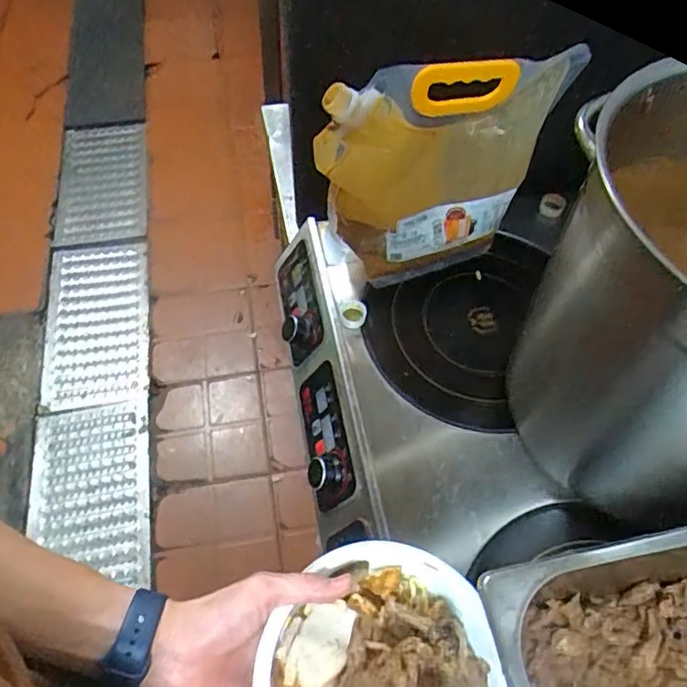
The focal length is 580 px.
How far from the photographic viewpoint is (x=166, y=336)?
1.742m

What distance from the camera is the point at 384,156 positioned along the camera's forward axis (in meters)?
0.527

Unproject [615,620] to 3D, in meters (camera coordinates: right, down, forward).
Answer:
(0.228, 0.232, 0.487)

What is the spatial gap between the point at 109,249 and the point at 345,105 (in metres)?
1.667

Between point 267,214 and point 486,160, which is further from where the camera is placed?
point 267,214

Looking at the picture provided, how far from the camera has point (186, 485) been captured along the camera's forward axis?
150.5 cm

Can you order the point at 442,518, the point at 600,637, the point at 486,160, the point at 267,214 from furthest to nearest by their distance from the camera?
1. the point at 267,214
2. the point at 486,160
3. the point at 442,518
4. the point at 600,637

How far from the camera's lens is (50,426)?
1.614 metres

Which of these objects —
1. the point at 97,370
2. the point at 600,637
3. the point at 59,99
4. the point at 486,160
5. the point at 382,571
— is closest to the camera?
the point at 382,571

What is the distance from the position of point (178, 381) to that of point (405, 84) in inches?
51.50

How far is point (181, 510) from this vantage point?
4.871 feet

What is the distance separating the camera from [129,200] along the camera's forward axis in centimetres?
226.0

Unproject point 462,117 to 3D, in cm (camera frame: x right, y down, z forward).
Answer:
(11.4, -21.7, 55.9)

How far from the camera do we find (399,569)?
0.432 m

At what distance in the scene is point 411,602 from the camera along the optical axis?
1.407 feet

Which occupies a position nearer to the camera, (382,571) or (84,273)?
(382,571)

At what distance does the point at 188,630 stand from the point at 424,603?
0.171 metres

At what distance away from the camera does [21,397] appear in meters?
1.630

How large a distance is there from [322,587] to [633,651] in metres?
0.283

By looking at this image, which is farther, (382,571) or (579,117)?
(579,117)

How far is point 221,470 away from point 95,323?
0.676 m

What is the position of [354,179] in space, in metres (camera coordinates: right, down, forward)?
(0.011, -0.161, 0.571)

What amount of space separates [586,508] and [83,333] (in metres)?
1.630
